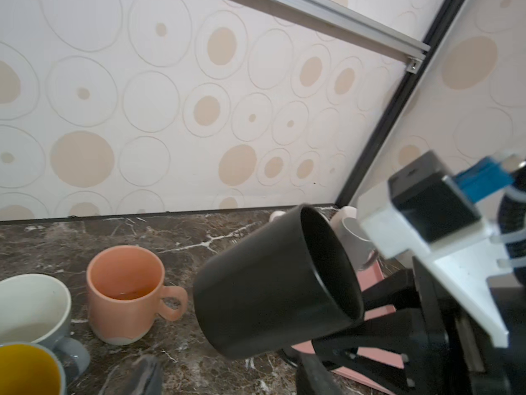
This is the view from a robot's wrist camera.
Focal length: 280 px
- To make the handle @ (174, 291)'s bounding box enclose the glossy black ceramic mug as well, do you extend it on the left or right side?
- Right.
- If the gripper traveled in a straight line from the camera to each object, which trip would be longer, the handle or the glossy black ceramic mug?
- The handle.
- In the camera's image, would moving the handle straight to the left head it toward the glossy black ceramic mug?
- No.
